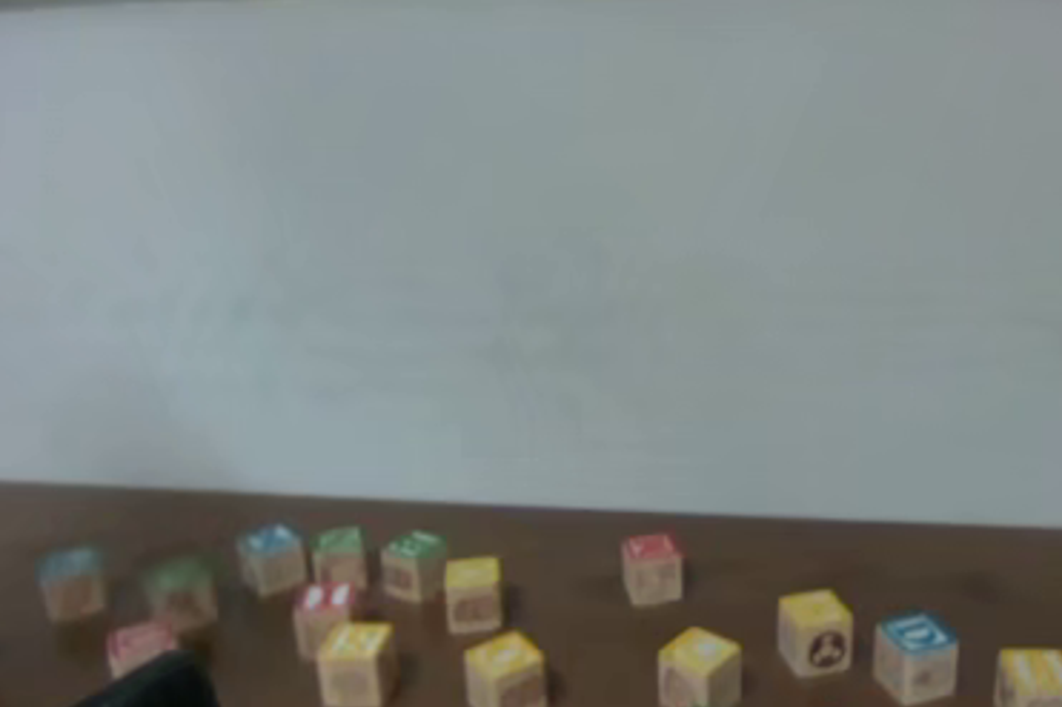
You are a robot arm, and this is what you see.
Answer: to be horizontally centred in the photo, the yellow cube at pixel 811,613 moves left.
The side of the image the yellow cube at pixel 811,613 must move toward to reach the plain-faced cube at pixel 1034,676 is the right.
